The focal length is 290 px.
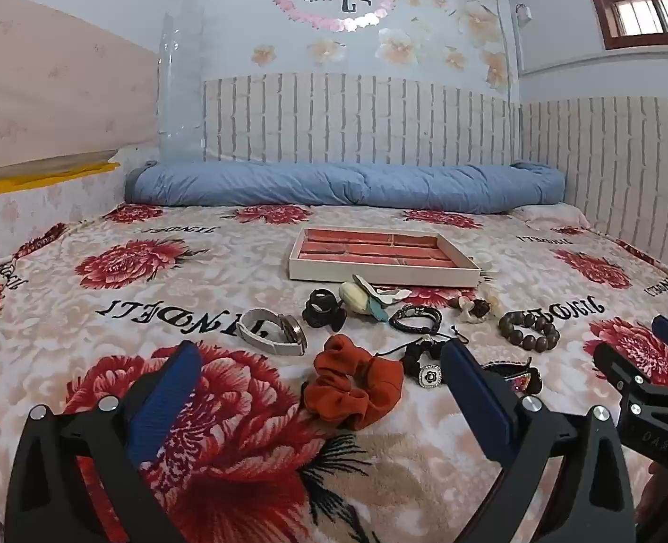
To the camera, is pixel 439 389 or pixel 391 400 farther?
pixel 439 389

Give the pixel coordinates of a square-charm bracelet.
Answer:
(428, 376)

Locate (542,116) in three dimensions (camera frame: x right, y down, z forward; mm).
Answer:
(1168, -836, 1133)

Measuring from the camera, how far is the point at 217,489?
0.141 m

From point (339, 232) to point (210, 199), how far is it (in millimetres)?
616

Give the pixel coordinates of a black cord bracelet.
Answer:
(415,317)

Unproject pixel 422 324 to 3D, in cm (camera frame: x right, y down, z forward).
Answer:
(11.6, 7.0, 36.7)

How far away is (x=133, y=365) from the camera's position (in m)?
0.239

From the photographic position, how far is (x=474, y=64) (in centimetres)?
120.7

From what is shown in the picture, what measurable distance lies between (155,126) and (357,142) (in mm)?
1051

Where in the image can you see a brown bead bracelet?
[528,330]

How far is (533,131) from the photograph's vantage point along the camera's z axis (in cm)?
124.4

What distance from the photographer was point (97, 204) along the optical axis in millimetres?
806

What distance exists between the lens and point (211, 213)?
3.027 feet

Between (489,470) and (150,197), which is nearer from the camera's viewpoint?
(489,470)

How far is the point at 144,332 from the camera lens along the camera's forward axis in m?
0.296

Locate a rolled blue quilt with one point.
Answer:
(343,186)

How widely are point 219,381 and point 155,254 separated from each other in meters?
0.422

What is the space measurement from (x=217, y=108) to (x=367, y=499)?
5.283ft

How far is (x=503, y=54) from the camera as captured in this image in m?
1.163

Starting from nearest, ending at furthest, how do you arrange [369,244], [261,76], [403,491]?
1. [403,491]
2. [369,244]
3. [261,76]

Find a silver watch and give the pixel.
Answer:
(272, 332)

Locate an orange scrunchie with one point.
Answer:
(351, 388)
